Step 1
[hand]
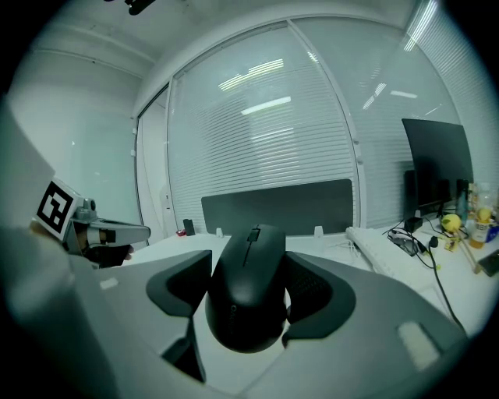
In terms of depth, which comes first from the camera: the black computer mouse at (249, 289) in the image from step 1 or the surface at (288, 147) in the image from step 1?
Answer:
The black computer mouse at (249, 289) in the image from step 1
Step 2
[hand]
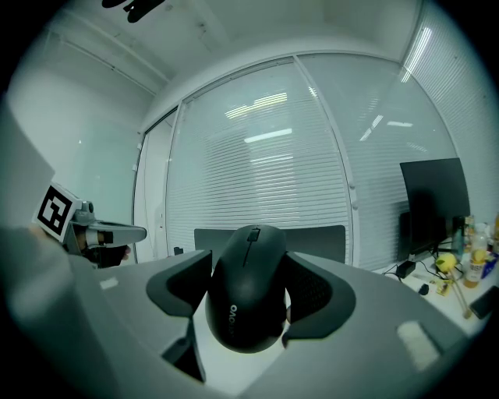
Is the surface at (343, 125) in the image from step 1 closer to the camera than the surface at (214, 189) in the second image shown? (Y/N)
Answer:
Y
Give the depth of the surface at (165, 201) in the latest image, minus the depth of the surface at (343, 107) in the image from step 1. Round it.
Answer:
19 inches
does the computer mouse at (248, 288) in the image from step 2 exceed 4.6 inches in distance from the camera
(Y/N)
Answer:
N
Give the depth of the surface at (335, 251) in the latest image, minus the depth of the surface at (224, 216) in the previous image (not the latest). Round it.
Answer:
-10 inches
